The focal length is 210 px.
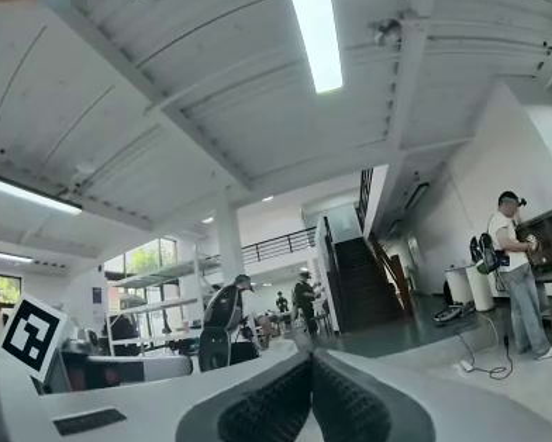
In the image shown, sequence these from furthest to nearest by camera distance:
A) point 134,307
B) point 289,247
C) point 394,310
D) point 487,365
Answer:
1. point 289,247
2. point 394,310
3. point 134,307
4. point 487,365

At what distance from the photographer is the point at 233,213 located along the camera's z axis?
11.087 ft

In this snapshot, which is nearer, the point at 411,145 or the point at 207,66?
the point at 207,66

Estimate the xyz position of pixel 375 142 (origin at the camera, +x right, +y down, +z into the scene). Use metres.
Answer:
(1.420, -1.181, 2.844)

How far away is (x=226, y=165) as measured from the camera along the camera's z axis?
2.684m

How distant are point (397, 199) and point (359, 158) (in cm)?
280.6

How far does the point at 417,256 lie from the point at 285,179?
5540mm

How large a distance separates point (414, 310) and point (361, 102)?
467.0 cm

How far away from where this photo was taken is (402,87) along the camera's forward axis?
183.1cm

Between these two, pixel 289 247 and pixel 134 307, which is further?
pixel 289 247

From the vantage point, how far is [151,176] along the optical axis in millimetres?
2801

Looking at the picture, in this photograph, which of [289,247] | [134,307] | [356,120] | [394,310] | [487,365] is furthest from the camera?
[289,247]

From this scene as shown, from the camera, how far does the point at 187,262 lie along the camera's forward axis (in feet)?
8.754

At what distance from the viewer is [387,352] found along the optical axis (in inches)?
83.60

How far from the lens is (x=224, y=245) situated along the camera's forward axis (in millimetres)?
3121

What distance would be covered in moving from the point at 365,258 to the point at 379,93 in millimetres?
6036

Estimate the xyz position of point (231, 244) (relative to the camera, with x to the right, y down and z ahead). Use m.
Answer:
(-0.649, 0.332, 3.094)

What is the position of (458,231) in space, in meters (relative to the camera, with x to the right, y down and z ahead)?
(3.673, 0.136, 3.382)

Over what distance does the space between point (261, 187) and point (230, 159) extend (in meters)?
0.632

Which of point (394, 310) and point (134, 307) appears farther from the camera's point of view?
point (394, 310)

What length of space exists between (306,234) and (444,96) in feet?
18.419

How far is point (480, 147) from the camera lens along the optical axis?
2260 millimetres

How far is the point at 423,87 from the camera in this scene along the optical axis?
1925 millimetres
